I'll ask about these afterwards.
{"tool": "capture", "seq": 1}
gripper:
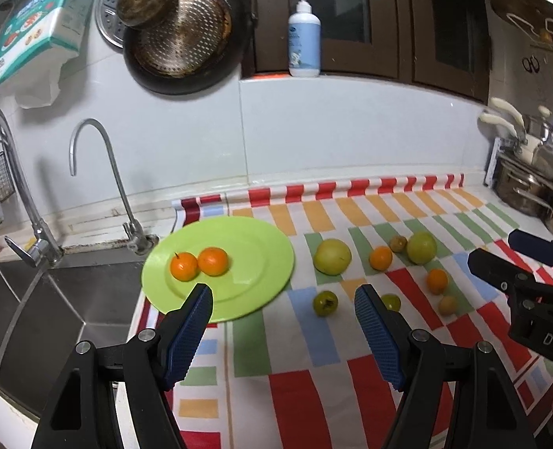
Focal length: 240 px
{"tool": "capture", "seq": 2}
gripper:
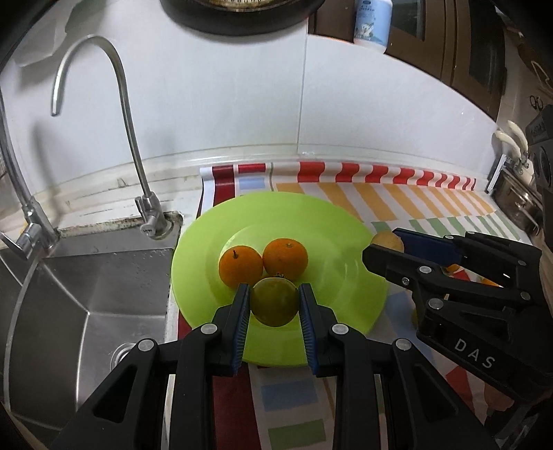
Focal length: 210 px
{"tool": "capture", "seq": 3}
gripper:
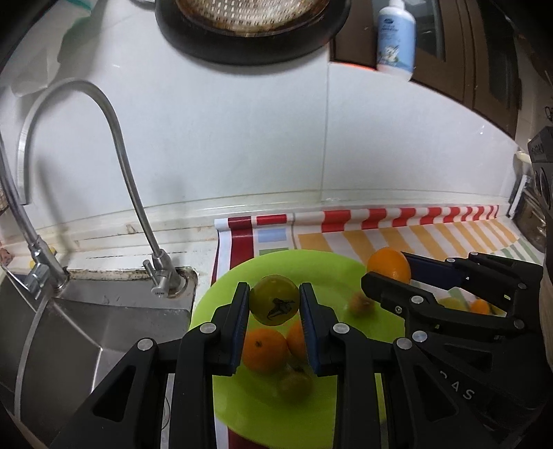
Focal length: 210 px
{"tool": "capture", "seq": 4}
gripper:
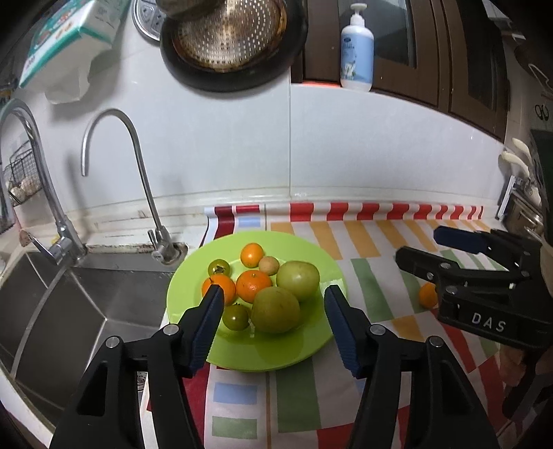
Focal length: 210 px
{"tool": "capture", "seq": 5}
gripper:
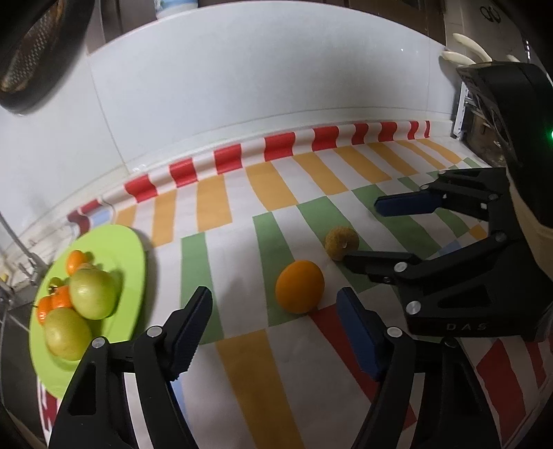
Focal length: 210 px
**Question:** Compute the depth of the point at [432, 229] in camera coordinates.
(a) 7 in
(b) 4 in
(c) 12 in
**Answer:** a

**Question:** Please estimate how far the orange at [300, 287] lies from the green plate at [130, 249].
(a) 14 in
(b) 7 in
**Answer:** b

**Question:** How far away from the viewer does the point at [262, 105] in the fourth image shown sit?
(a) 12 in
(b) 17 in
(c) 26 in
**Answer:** a

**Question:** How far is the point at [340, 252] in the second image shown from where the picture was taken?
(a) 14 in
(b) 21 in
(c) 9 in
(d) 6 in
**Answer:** c

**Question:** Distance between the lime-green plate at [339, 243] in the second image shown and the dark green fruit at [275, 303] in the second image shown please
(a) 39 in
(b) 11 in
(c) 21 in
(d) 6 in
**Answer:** d

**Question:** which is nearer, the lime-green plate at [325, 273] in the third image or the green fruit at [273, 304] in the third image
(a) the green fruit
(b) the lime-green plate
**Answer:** a

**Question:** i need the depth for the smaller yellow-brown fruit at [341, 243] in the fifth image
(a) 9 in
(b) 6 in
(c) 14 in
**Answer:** b

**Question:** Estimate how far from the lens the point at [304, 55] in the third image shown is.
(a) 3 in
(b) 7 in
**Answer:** b

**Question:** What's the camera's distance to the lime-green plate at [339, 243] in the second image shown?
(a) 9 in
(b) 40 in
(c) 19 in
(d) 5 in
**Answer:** a

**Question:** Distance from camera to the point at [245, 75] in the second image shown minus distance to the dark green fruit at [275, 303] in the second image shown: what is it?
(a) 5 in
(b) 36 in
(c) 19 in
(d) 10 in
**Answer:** a

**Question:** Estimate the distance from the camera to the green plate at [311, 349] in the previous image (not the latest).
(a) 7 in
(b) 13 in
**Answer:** a

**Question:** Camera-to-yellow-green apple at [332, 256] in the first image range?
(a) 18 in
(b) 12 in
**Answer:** b

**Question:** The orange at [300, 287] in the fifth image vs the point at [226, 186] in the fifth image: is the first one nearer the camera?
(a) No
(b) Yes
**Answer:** b

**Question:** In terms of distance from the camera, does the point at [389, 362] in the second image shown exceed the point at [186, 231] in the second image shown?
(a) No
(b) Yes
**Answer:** a

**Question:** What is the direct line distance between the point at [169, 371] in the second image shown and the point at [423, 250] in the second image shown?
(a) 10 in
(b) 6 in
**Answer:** b

